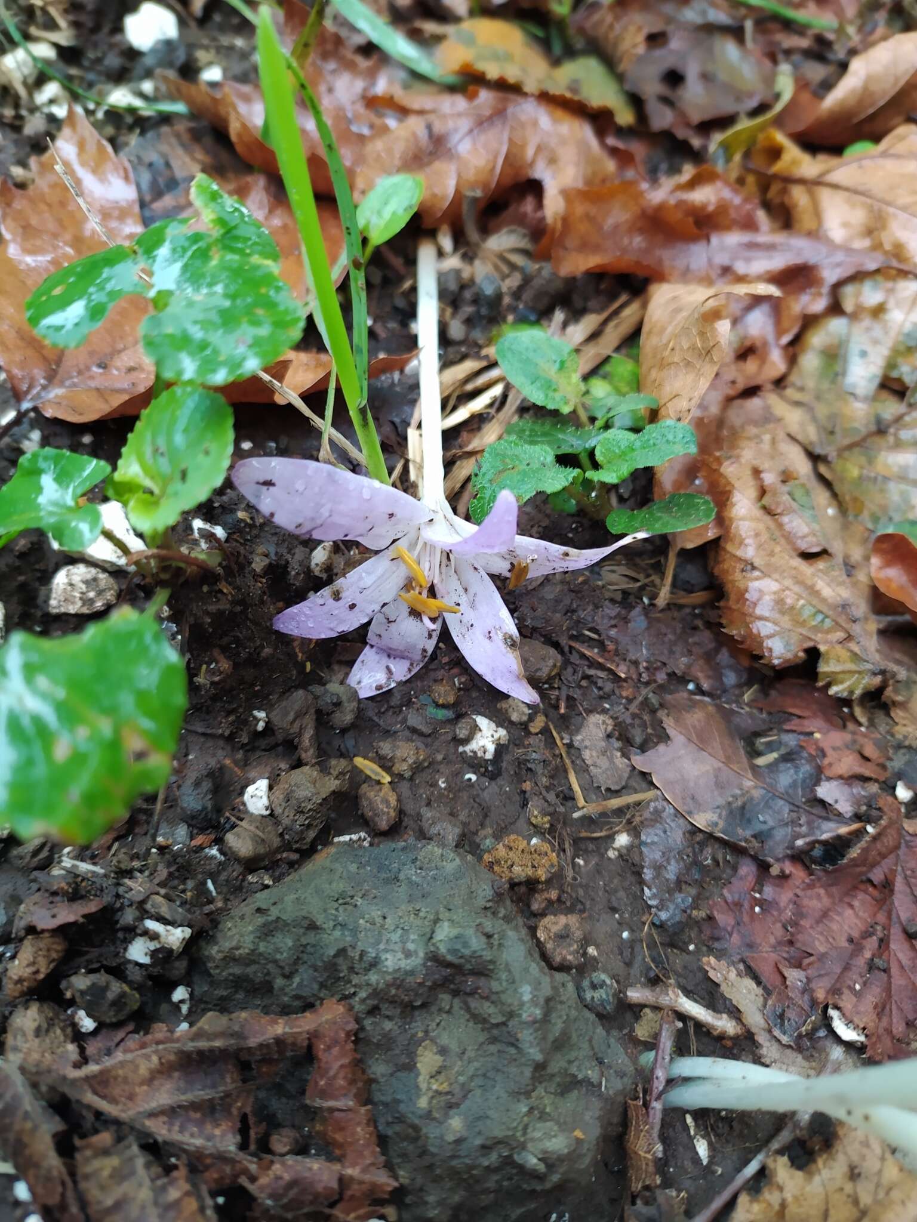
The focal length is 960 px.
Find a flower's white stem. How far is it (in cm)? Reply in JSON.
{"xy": [429, 374], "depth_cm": 20.9}
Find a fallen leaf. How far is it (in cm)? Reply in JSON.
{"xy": [695, 238], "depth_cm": 23.3}
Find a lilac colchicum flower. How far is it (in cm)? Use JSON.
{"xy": [409, 550], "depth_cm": 18.8}
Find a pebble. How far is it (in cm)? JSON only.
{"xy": [102, 996], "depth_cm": 14.8}
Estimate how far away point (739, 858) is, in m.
0.19
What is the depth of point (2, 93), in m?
0.23
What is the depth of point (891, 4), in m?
0.28
